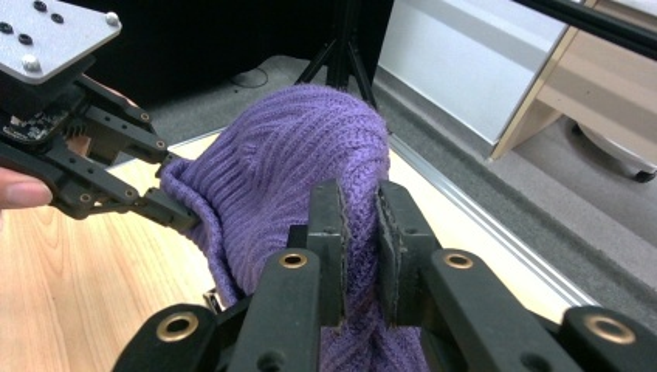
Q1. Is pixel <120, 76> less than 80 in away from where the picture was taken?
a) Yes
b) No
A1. a

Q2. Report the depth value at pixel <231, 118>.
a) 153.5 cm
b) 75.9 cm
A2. a

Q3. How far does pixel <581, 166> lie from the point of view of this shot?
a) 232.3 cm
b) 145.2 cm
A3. b

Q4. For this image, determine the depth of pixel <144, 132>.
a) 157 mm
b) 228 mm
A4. b

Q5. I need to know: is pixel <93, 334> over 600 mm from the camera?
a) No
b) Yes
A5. a

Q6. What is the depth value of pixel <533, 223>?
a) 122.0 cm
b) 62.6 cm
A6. a

